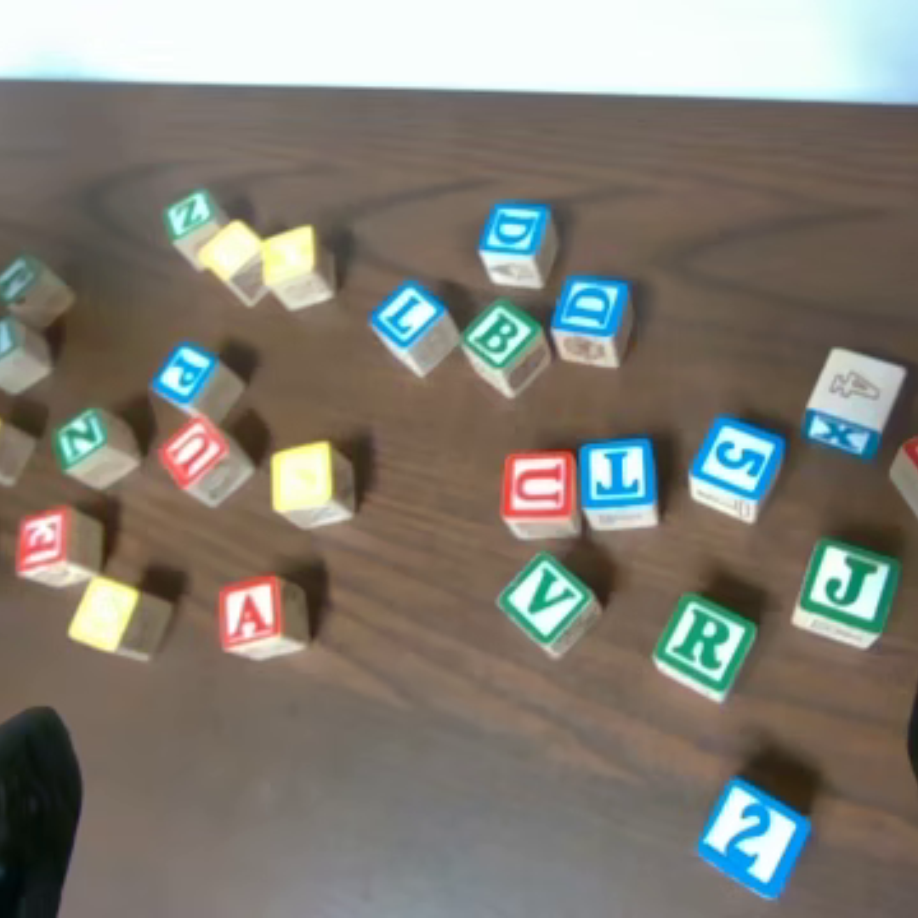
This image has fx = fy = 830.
If one person said the yellow block at (108, 603) is left of the green cube at (845, 600) and another said the green cube at (845, 600) is left of the yellow block at (108, 603), which claim would be wrong, the second claim or the first claim? Answer: the second claim
Suppose I rotate this shot 90° clockwise to make it portrait. Will the yellow block at (108, 603) sit lower or higher in the frame than the green cube at (845, 600)? Answer: higher
